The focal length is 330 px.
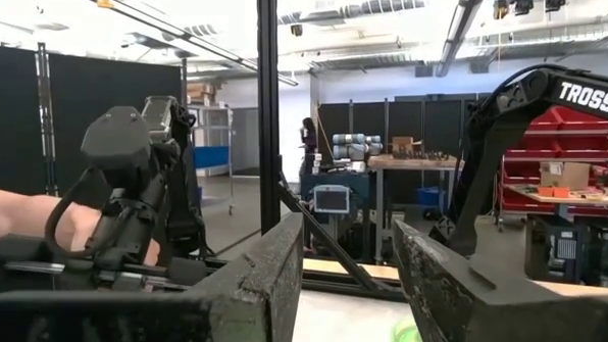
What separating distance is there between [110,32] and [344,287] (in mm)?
4411

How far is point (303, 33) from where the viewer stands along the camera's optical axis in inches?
170.66

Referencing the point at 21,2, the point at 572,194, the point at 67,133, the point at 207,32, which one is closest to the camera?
the point at 67,133

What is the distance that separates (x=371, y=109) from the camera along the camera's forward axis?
3.78 m

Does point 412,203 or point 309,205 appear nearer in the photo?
point 309,205

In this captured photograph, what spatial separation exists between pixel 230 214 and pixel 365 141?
2.28 meters

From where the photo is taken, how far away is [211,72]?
4519mm

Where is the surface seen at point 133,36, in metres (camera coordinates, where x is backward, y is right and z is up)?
(-4.017, -2.066, 1.630)

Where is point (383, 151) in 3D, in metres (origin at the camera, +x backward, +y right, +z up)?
(-3.323, 0.798, 0.195)

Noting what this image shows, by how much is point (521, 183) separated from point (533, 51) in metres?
1.99

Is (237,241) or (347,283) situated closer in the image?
(347,283)

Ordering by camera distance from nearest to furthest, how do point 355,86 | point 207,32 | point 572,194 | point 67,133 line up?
point 67,133 → point 572,194 → point 207,32 → point 355,86

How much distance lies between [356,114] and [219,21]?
6.492ft

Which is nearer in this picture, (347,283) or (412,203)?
(347,283)

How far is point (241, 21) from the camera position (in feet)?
13.00

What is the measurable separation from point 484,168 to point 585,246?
2.42 meters

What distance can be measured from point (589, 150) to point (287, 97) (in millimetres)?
3474

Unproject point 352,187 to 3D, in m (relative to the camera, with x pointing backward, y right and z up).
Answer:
(-2.629, 0.386, -0.129)

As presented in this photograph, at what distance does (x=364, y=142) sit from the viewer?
2.68 m

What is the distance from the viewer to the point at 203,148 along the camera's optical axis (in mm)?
4118

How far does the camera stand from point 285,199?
0.69m

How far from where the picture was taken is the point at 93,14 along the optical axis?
3.64 m

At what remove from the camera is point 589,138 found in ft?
10.48
